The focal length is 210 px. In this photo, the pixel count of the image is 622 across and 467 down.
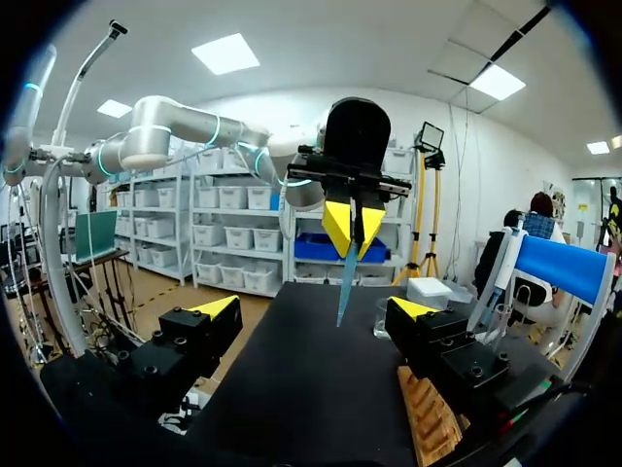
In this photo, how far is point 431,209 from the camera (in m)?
2.213

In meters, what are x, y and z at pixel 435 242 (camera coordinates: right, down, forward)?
(1.515, 0.184, 2.259)

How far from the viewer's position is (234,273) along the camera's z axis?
6.564 ft

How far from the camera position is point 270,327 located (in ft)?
1.450

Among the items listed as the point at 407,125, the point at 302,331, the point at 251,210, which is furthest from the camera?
the point at 407,125

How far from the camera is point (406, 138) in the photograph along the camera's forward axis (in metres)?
2.183

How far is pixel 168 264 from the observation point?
2.323 metres

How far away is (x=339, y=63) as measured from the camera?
171.9 cm

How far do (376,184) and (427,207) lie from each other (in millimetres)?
2406

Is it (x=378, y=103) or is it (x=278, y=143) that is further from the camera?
(x=378, y=103)

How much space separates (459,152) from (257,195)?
2.589 meters

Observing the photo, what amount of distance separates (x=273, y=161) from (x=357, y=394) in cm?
44.0

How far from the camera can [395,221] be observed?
1.793 metres

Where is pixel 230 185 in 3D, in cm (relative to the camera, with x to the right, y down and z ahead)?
(-107.7, -54.5, 243.0)

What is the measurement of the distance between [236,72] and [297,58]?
0.784 meters

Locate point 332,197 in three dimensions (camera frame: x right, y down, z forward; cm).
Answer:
(1.4, -2.5, 16.5)

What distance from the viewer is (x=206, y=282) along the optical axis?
2.081 metres

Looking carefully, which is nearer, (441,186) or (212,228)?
(212,228)

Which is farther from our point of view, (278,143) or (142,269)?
(142,269)

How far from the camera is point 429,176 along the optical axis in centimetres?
218.2

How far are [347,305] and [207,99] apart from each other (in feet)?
10.882

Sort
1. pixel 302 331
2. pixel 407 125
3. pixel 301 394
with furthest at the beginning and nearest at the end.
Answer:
pixel 407 125
pixel 302 331
pixel 301 394

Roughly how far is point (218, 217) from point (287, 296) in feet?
7.483
